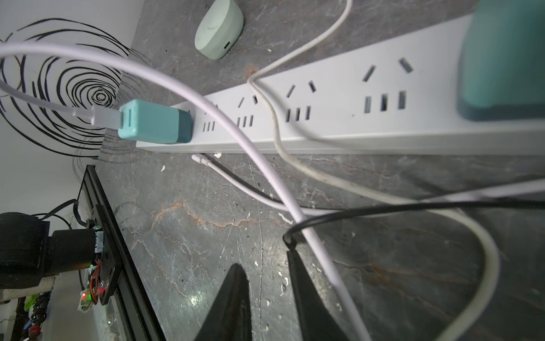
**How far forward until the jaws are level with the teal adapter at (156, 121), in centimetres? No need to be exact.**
Counting only the direction the gripper points, the teal adapter at (156, 121) is ahead of the jaw tips by 11cm.

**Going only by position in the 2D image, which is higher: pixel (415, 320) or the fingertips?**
The fingertips are higher in the 2D image.

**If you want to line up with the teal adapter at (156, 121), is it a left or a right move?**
Horizontally, the teal adapter at (156, 121) is offset from the gripper to the left.

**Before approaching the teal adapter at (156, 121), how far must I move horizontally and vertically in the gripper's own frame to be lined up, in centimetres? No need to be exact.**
The in-plane displacement from the gripper axis to the teal adapter at (156, 121) amounts to 10cm to the left and 5cm up.

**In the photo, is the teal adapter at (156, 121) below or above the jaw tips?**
In the photo, the teal adapter at (156, 121) is above the jaw tips.

